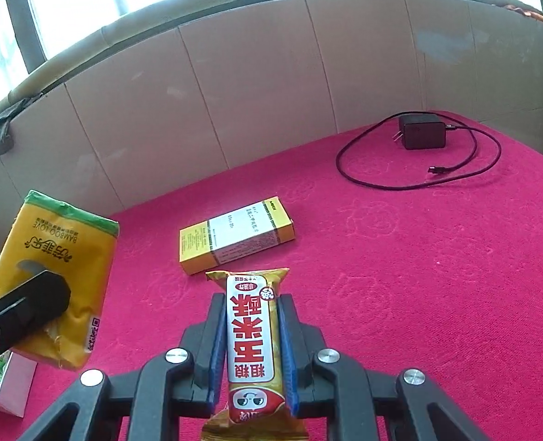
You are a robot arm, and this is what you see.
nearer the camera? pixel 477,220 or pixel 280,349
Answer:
pixel 280,349
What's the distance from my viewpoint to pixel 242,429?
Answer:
0.076 meters
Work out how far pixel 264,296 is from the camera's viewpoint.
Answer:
0.112 meters
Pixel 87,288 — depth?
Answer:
0.105 meters
